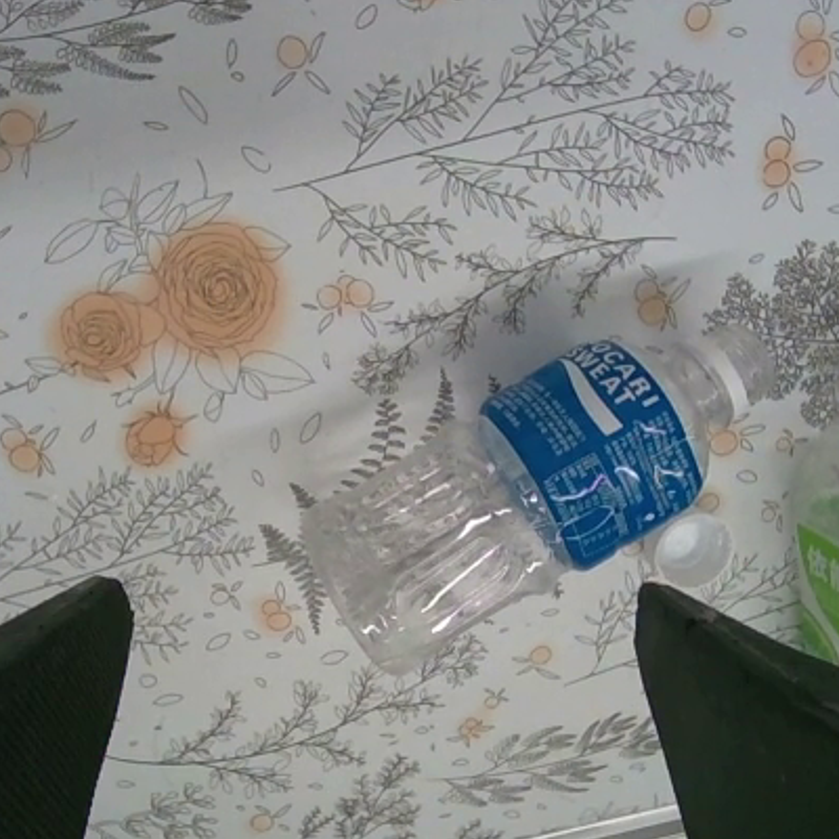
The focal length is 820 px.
Which edge of the image, left or right, is the gripper closer to than the loose white cap at 691,546 is?

Left.

After a quarter turn to the left, which edge would the loose white cap at 691,546 be closer to, the top or bottom?

Top.

